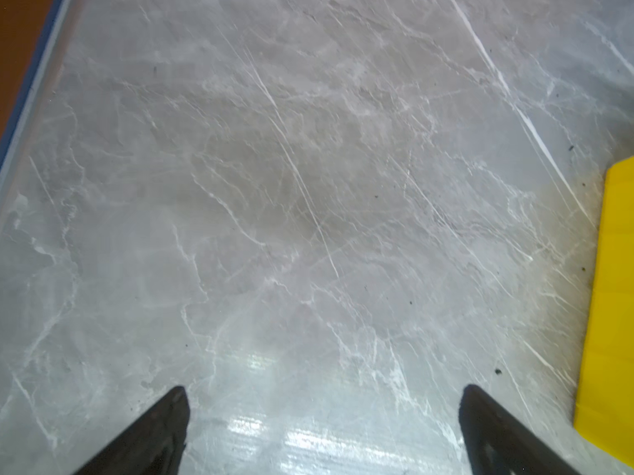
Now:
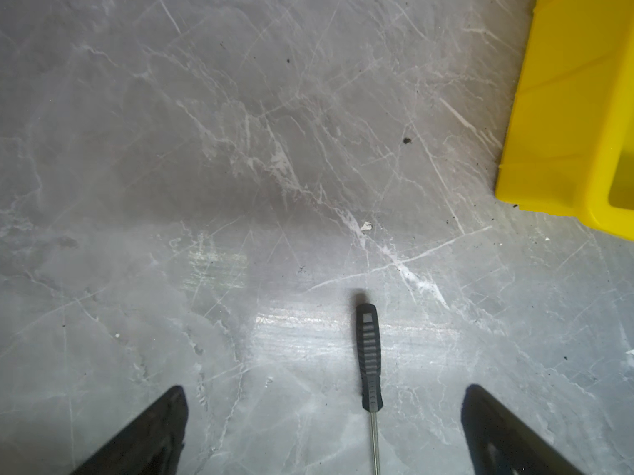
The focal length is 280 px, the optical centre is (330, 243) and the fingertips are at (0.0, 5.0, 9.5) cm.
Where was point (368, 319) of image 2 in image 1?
out of view
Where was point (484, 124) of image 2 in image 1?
[560, 365]
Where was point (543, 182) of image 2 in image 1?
[628, 448]
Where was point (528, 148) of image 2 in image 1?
[605, 403]
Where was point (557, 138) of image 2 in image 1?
out of view
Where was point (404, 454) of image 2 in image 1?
out of view
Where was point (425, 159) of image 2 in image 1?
[513, 388]
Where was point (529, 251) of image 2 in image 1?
out of view
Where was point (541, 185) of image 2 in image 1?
[625, 446]
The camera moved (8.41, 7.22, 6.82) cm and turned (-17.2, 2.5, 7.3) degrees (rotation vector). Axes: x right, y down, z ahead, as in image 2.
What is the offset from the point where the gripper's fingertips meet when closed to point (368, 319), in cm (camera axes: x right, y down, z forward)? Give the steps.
In image 1: out of view, so can't triangulate
Depth ~ 18.9 cm
Right of the camera ~ 2.5 cm
Down from the camera ~ 4.8 cm
From the fingertips = (right, down, depth) - fingertips = (2.5, 4.8, 18.9) - (0.0, 5.0, 9.5) = (2.5, -0.2, 9.4) cm
Between the fingers? no
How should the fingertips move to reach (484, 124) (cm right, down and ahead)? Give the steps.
In image 1: (560, 365)
Lens distortion: small, but non-square pixels can throw off triangulation
Depth ~ 18.9 cm
Right of the camera ~ 10.4 cm
Down from the camera ~ -7.5 cm
From the fingertips = (right, down, depth) - fingertips = (10.4, -7.5, 18.9) - (0.0, 5.0, 9.5) = (10.4, -12.5, 9.4) cm
Between the fingers? no
